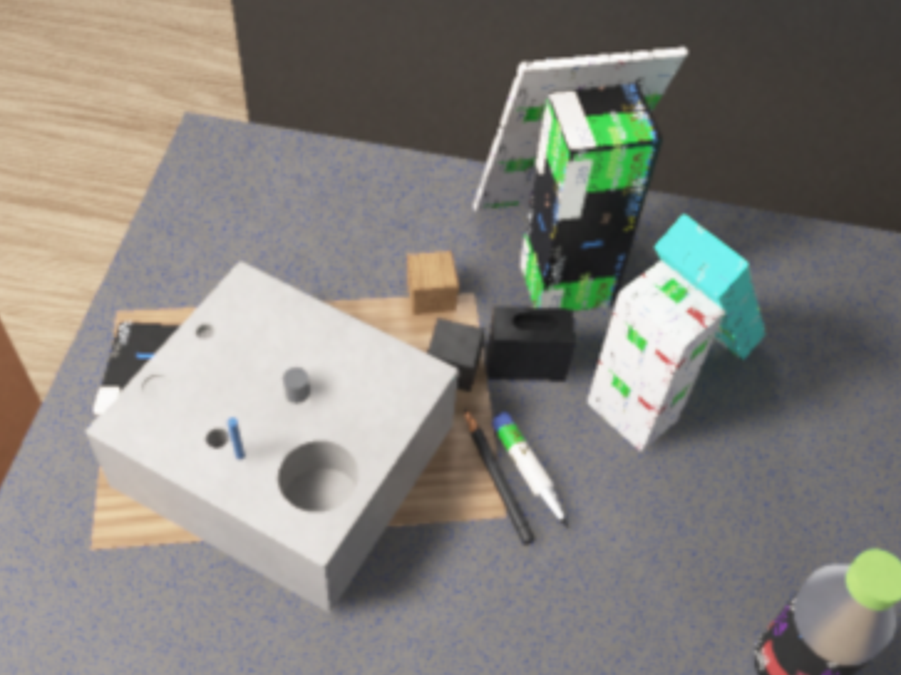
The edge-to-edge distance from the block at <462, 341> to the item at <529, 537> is 0.018 metres.
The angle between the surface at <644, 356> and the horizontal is 90°.
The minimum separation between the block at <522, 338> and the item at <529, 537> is 0.036 metres.
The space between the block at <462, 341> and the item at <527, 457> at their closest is 0.034 metres.
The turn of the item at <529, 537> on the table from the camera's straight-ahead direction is 27°.
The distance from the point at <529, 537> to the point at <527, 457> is 0.061 metres.
